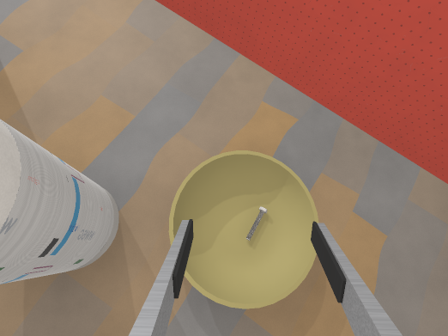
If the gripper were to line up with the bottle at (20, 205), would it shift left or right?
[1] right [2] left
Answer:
2
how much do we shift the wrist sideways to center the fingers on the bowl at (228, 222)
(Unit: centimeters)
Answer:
1.4 cm to the left
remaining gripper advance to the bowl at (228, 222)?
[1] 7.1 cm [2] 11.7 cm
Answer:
1
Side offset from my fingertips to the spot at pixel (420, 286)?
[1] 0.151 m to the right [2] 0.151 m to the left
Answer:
1
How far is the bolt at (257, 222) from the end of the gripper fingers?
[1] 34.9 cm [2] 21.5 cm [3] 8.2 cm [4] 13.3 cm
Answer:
3
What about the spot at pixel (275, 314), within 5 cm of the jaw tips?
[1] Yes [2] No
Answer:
2
